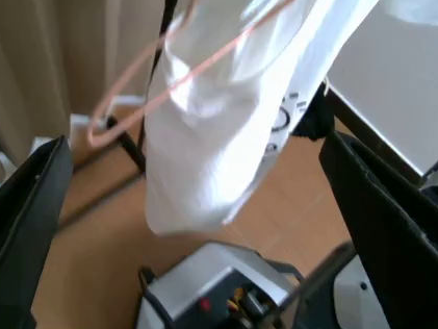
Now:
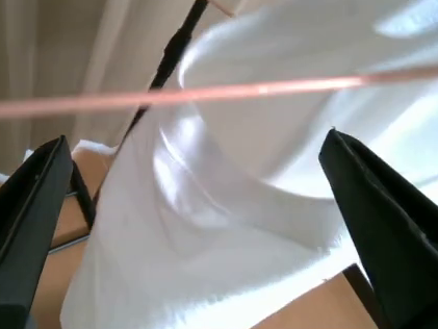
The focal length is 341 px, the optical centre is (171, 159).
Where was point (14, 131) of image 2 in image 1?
[57, 99]
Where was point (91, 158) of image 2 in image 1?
[125, 112]
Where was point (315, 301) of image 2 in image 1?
hidden
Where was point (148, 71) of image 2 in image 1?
[157, 14]
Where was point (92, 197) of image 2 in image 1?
[135, 144]
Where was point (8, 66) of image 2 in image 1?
[42, 38]
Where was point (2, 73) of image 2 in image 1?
[39, 46]
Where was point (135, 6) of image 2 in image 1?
out of view
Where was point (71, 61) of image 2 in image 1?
[91, 22]
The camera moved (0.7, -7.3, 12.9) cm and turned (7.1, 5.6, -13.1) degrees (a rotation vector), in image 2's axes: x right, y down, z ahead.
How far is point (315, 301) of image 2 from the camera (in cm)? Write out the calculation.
Match in image 1: hidden, so can't triangulate
Depth: about 139.4 cm
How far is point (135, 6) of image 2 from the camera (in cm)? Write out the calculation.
Match in image 1: out of view, so can't triangulate
Depth: about 69.9 cm
